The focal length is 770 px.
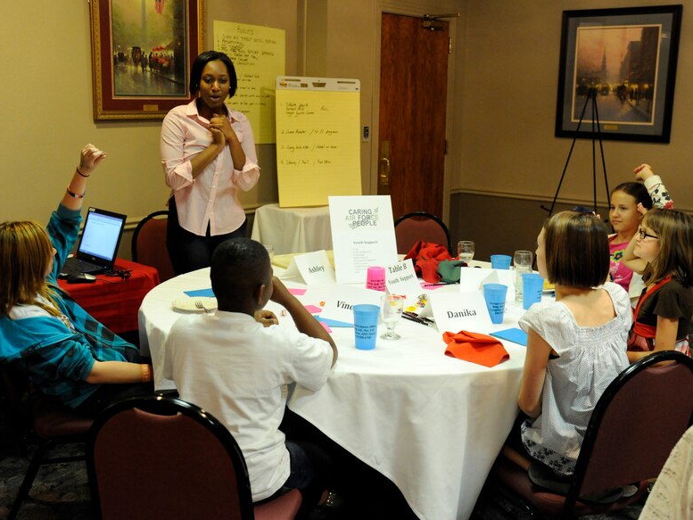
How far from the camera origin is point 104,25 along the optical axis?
4.20 meters

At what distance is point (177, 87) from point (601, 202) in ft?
11.1

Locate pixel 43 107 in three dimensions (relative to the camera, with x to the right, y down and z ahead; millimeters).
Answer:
(-1588, -799, 4027)

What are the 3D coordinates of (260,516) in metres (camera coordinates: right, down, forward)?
(-0.21, 0.63, 1.89)

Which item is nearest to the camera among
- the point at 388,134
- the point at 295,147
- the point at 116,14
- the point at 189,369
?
the point at 189,369

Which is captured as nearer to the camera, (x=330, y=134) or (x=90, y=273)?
(x=90, y=273)

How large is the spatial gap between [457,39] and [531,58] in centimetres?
67

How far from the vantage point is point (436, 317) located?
248cm

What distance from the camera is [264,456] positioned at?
1.92 meters

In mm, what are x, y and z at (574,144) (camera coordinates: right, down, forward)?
(1817, -916, 6130)

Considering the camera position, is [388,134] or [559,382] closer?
[559,382]

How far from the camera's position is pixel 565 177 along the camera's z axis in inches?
245

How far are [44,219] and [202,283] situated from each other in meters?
1.52

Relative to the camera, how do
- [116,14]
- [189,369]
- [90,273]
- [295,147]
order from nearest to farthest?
[189,369] < [90,273] < [116,14] < [295,147]

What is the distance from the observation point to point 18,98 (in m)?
3.92

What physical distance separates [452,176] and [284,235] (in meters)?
2.24

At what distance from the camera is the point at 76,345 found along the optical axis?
233cm

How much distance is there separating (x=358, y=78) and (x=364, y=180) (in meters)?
0.78

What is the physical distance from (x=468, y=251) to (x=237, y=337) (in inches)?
63.6

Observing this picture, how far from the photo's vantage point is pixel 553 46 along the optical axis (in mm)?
6142

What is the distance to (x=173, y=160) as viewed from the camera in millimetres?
3759

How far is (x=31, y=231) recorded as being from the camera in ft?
7.56

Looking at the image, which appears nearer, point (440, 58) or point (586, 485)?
point (586, 485)
